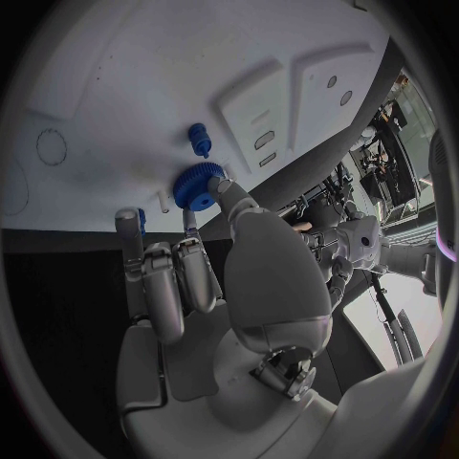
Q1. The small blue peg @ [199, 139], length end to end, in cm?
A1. Lengthwise, the small blue peg @ [199, 139] comes in at around 2.4 cm.

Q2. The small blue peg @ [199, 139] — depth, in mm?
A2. From the viewpoint of this photo, the small blue peg @ [199, 139] is 79 mm away.

